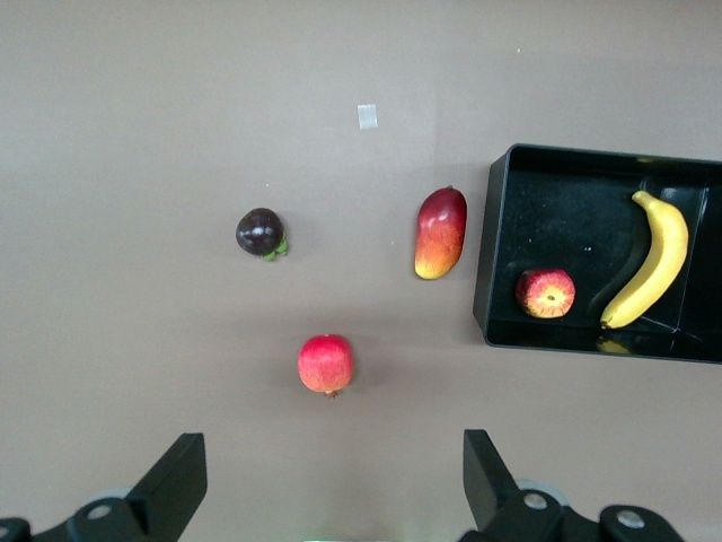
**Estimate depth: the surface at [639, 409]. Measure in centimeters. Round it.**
about 65 centimeters

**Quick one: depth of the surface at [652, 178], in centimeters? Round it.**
about 60 centimeters

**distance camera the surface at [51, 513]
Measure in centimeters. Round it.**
about 68 centimeters

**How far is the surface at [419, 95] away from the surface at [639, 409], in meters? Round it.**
about 0.56 meters

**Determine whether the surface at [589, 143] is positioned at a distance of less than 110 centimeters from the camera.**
yes

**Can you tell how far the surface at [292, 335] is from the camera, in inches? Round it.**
about 25 inches

